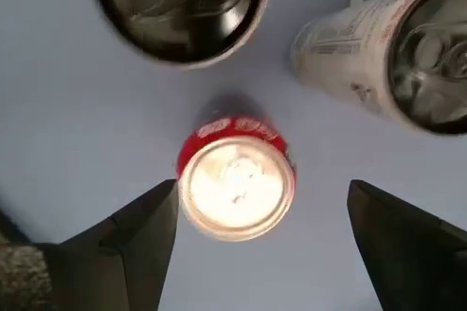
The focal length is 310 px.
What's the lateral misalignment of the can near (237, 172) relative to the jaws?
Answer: Left 1.0 centimeters
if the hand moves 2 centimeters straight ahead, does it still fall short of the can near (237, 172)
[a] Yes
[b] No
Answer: [a] Yes
